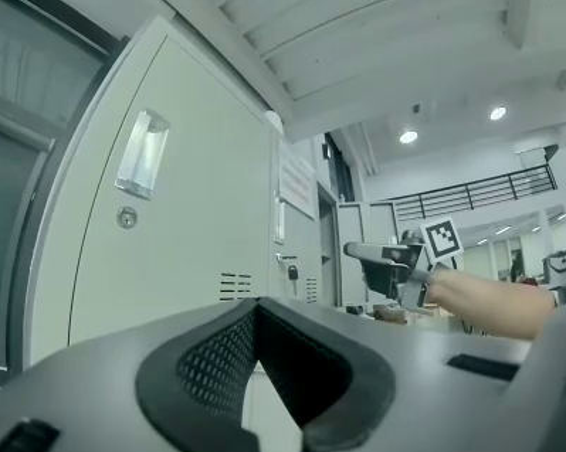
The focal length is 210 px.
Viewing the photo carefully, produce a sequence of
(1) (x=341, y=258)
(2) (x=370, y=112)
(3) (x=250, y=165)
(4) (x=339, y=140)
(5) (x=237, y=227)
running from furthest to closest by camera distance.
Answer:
(4) (x=339, y=140) → (2) (x=370, y=112) → (1) (x=341, y=258) → (3) (x=250, y=165) → (5) (x=237, y=227)

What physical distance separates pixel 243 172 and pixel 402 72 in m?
1.56

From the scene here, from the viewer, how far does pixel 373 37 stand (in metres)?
1.06

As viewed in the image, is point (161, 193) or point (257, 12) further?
point (257, 12)

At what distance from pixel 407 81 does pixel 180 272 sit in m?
1.69

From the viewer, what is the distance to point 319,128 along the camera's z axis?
63.65 inches

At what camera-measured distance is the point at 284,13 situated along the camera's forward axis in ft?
2.99

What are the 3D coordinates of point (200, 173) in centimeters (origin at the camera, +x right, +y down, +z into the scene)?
(-10.9, -6.9, 26.4)

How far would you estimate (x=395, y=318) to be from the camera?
4.53 m

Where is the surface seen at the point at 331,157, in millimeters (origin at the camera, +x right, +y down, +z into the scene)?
(1182, -1606, 4952)

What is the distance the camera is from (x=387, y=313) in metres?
4.64

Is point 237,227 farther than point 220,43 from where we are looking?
No

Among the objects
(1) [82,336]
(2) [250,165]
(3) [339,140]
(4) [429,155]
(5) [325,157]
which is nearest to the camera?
(1) [82,336]

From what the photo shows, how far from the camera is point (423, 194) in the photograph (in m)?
5.89

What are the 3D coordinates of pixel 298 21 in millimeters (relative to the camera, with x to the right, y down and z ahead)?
(142, -1231, 970)

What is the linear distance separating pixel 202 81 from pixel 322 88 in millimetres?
1562

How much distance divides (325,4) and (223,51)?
67.7cm

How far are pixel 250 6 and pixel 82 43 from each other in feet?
3.21

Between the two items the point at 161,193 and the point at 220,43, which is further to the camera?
the point at 220,43

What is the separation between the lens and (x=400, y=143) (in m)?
5.73

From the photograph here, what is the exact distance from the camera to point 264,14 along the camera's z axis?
35.83 inches

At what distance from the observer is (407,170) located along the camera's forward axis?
20.328 ft

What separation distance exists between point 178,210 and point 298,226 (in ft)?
1.11
